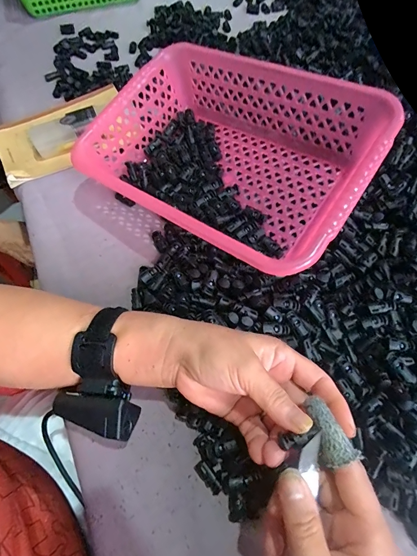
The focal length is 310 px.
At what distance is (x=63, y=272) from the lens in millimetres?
374

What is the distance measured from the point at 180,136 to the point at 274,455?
1.278 feet

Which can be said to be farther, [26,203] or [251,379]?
[26,203]

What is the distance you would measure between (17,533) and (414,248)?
0.409 metres

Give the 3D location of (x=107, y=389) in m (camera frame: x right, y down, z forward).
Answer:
(-0.086, 0.095, 0.267)

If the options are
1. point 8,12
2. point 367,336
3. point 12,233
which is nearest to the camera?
point 367,336

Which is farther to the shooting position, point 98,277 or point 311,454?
point 98,277

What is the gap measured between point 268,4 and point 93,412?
0.863 m

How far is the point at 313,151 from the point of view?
38.6 centimetres

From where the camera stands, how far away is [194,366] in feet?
0.774

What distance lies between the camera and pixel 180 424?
0.294 metres

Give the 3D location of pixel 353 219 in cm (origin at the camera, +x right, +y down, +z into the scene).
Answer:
(16.0, -6.5, 34.8)

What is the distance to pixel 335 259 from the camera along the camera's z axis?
34.5 cm

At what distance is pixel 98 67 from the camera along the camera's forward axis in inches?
22.96

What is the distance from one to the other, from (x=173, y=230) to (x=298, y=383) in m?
0.227

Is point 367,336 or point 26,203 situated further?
point 26,203

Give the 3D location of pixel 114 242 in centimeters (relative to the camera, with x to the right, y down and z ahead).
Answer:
(-11.8, -4.5, 39.3)

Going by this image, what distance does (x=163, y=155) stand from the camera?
0.415 m

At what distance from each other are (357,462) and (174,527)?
16.0 cm

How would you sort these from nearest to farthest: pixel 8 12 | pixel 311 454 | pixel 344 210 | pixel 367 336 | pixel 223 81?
pixel 311 454 < pixel 344 210 < pixel 367 336 < pixel 223 81 < pixel 8 12

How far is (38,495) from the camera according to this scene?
0.258m

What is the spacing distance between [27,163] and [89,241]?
189 mm

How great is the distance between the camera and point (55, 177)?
45.2 cm
